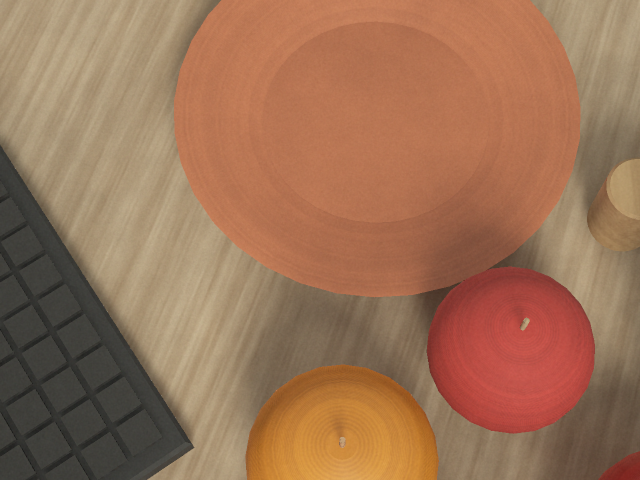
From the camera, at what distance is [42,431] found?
48.6cm

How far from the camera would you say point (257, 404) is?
1.661 feet

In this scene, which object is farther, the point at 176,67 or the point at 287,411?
the point at 176,67

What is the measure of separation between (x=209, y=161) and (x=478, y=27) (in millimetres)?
167

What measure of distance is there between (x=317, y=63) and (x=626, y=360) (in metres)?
0.23

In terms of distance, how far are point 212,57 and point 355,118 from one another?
0.275ft

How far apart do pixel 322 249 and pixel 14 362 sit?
159 mm

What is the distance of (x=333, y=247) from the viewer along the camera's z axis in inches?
20.61

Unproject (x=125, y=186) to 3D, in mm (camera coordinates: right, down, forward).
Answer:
(-103, -28, 550)

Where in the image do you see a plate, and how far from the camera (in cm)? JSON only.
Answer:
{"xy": [377, 135], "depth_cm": 55.5}

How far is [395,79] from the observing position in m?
0.57

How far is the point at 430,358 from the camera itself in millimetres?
472

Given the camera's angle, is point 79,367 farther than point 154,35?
No

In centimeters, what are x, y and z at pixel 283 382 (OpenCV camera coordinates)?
(-1.8, 7.0, 51.0)

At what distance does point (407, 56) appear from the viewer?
57.2cm

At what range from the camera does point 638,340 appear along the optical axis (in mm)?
515

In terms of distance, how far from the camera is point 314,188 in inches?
21.41
